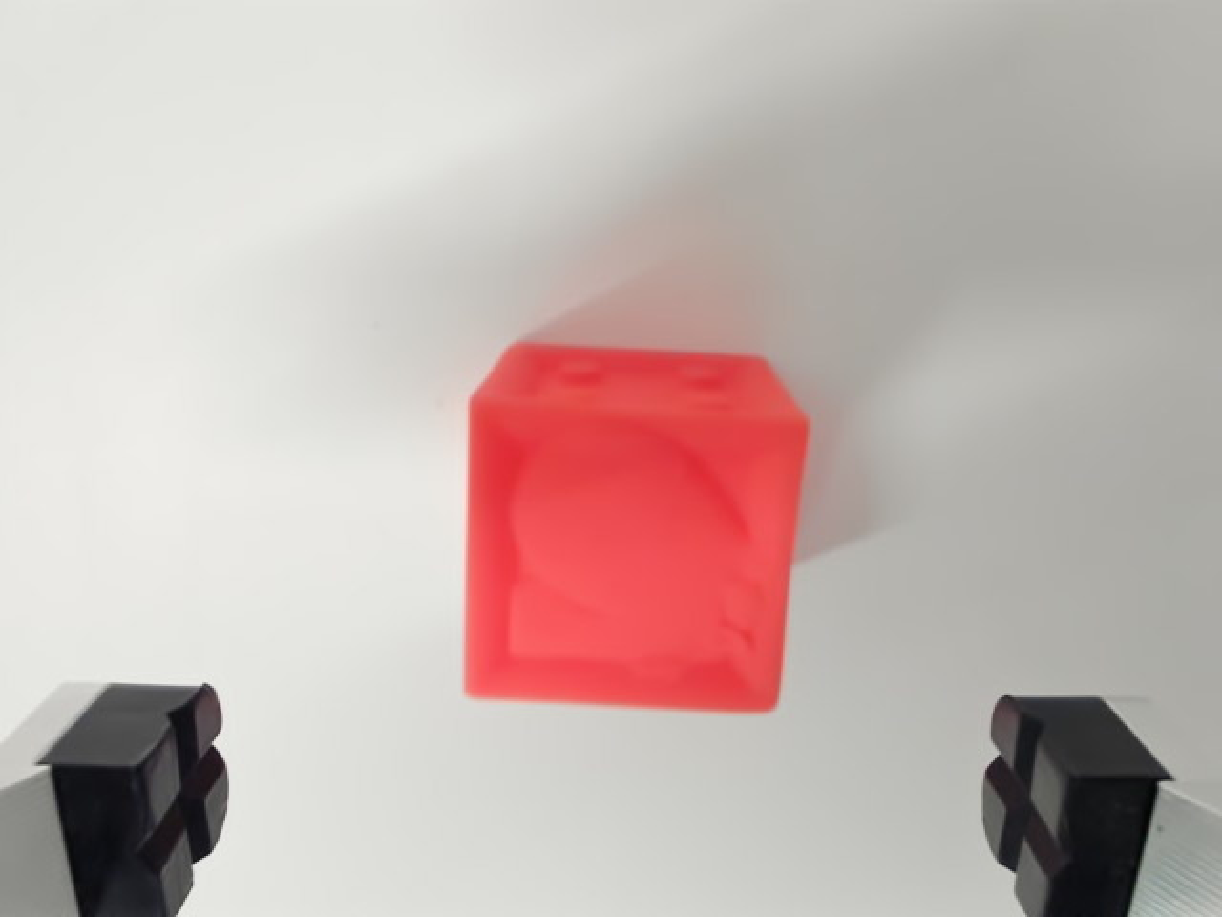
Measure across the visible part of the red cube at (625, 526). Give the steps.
Real size ≈ 5.3 cm
Endpoints: (470, 518), (792, 536)
Size in pixels = √((792 - 470)² + (536 - 518)²) = 323 px
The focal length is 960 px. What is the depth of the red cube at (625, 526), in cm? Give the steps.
Depth = focal length × real size / size in pixels = 960 × 5.3 / 323 = 15.8 cm
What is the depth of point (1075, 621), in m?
0.214
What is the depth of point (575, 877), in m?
0.235
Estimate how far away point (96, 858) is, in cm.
8.9
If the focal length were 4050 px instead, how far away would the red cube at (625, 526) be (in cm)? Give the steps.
Depth = focal length × real size / size in pixels = 4050 × 5.3 / 323 = 66.5 cm
